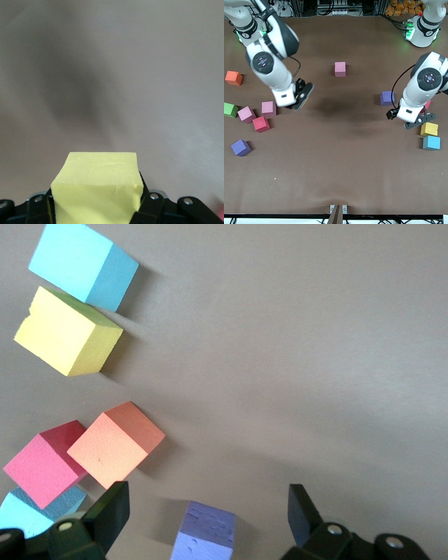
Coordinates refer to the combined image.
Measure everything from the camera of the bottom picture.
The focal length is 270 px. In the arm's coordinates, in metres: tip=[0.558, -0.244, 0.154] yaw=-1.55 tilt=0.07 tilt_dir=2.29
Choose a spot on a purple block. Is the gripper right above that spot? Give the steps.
Purple block: pixel (205, 531)
Where the gripper would land: (224, 430)
Offset right in the image ≈ -0.020 m
Offset up in the image ≈ -0.102 m
Image right, in the arm's axes = (cos(yaw), sin(yaw)) = (cos(-1.55), sin(-1.55)) = (0.021, -1.000)
Image up, in the arm's axes = (-sin(yaw), cos(yaw)) = (1.000, 0.021)
Move = offset right · image right + offset up · image up = -0.020 · (0.021, -1.000) + (-0.102) · (1.000, 0.021) = (-0.102, 0.018) m
New position = tip + move = (0.558, -0.244) + (-0.102, 0.018) = (0.456, -0.226) m
Length of the move = √((-0.102)² + 0.018²) = 0.104 m
Lined up (within 0.02 m)? 0.104 ≥ 0.02, so no
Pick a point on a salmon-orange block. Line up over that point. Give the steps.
Salmon-orange block: pixel (116, 442)
Where the gripper would land: (224, 430)
Offset right in the image ≈ -0.103 m
Offset up in the image ≈ 0.004 m
Image right, in the arm's axes = (cos(yaw), sin(yaw)) = (cos(-1.55), sin(-1.55)) = (0.021, -1.000)
Image up, in the arm's axes = (-sin(yaw), cos(yaw)) = (1.000, 0.021)
Move = offset right · image right + offset up · image up = -0.103 · (0.021, -1.000) + 0.004 · (1.000, 0.021) = (0.002, 0.103) m
New position = tip + move = (0.558, -0.244) + (0.002, 0.103) = (0.560, -0.141) m
Length of the move = √(0.002² + 0.103²) = 0.103 m
Lined up to begin with (within 0.02 m)? 0.103 ≥ 0.02, so no
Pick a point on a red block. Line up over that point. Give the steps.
Red block: pixel (42, 465)
Where the gripper would land: (224, 430)
Offset right in the image ≈ -0.185 m
Offset up in the image ≈ -0.021 m
Image right, in the arm's axes = (cos(yaw), sin(yaw)) = (cos(-1.55), sin(-1.55)) = (0.021, -1.000)
Image up, in the arm's axes = (-sin(yaw), cos(yaw)) = (1.000, 0.021)
Move = offset right · image right + offset up · image up = -0.185 · (0.021, -1.000) + (-0.021) · (1.000, 0.021) = (-0.025, 0.185) m
New position = tip + move = (0.558, -0.244) + (-0.025, 0.185) = (0.533, -0.059) m
Length of the move = √((-0.025)² + 0.185²) = 0.187 m
Lined up to begin with (within 0.02 m)? 0.187 ≥ 0.02, so no
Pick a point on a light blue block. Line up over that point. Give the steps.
Light blue block: pixel (85, 262)
Where the gripper would land: (224, 430)
Offset right in the image ≈ -0.116 m
Offset up in the image ≈ 0.171 m
Image right, in the arm's axes = (cos(yaw), sin(yaw)) = (cos(-1.55), sin(-1.55)) = (0.021, -1.000)
Image up, in the arm's axes = (-sin(yaw), cos(yaw)) = (1.000, 0.021)
Move = offset right · image right + offset up · image up = -0.116 · (0.021, -1.000) + 0.171 · (1.000, 0.021) = (0.169, 0.120) m
New position = tip + move = (0.558, -0.244) + (0.169, 0.120) = (0.727, -0.124) m
Length of the move = √(0.169² + 0.120²) = 0.207 m
Lined up to begin with (within 0.02 m)? 0.207 ≥ 0.02, so no
